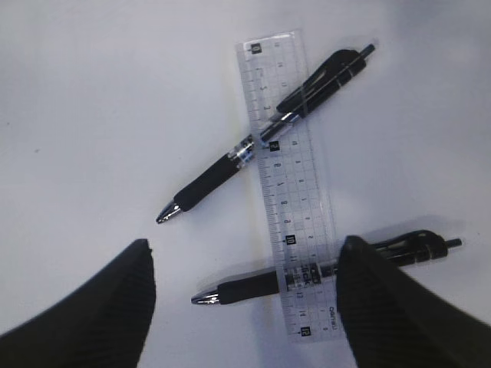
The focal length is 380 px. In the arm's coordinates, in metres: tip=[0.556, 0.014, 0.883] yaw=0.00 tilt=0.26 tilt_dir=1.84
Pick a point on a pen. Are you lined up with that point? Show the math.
Pen: at (343, 64)
Where the gripper would land: (251, 187)
Gap right in the picture ≈ 0.048 m
Gap up in the picture ≈ 0.065 m
Picture right, in the arm's axes = (cos(yaw), sin(yaw)) = (cos(0.00), sin(0.00)) = (1.000, 0.000)
Picture up, in the arm's axes = (-sin(yaw), cos(yaw)) = (0.000, 1.000)
Move = gap right · picture right + gap up · picture up = 0.048 · (1.000, 0.000) + 0.065 · (0.000, 1.000) = (0.048, 0.065) m
Target = tip + move = (0.556, 0.014) + (0.048, 0.065) = (0.604, 0.079) m
Length of the move = √(0.048² + 0.065²) = 0.081 m
Lined up (within 0.02 m)? 0.081 ≥ 0.02, so no
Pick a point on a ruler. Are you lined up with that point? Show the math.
Ruler: at (271, 61)
Where the gripper would land: (251, 187)
Gap right in the picture ≈ 0.011 m
Gap up in the picture ≈ 0.068 m
Picture right, in the arm's axes = (cos(yaw), sin(yaw)) = (cos(0.00), sin(0.00)) = (1.000, 0.000)
Picture up, in the arm's axes = (-sin(yaw), cos(yaw)) = (0.000, 1.000)
Move = gap right · picture right + gap up · picture up = 0.011 · (1.000, 0.000) + 0.068 · (0.000, 1.000) = (0.011, 0.068) m
Target = tip + move = (0.556, 0.014) + (0.011, 0.068) = (0.567, 0.082) m
Length of the move = √(0.011² + 0.068²) = 0.069 m
Lined up (within 0.02 m)? 0.069 ≥ 0.02, so no
